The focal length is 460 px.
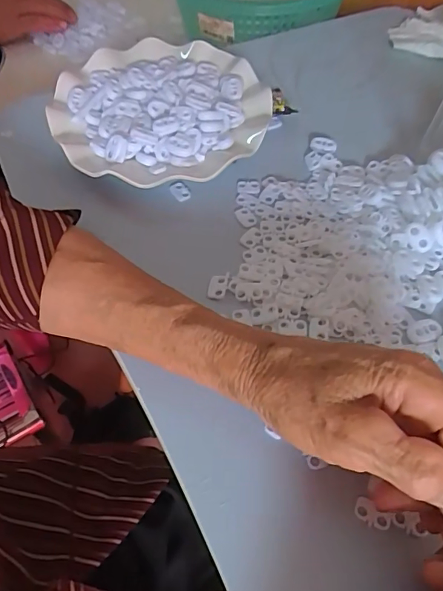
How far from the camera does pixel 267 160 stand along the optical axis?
388 millimetres

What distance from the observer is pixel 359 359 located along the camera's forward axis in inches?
7.76

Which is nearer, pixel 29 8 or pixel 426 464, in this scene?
pixel 426 464

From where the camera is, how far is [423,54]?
460 millimetres

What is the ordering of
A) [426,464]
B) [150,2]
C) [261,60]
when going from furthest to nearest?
[150,2]
[261,60]
[426,464]

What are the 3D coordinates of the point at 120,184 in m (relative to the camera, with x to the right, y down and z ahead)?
(-0.075, -0.083, 0.343)

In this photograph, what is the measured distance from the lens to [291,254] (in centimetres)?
32.3

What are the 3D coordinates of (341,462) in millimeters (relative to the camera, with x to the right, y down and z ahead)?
(49, 68, 187)

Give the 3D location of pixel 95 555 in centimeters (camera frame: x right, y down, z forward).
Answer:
(-9.9, 20.5, 36.2)

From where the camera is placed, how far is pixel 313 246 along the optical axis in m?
0.33

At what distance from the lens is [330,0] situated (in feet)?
1.58

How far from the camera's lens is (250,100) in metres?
0.39

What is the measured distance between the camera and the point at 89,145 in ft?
1.20

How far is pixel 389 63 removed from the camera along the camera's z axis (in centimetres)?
45.5

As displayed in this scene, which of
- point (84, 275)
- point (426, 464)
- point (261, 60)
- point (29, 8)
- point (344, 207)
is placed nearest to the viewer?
point (426, 464)

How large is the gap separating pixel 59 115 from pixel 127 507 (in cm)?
34.0

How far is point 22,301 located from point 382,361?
0.655ft

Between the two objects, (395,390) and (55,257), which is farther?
(55,257)

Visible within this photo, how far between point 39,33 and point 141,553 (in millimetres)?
655

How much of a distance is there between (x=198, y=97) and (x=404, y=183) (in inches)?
7.05

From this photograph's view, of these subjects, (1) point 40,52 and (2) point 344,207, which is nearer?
(2) point 344,207

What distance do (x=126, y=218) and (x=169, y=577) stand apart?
12.19 inches

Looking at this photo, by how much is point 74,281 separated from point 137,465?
0.25m
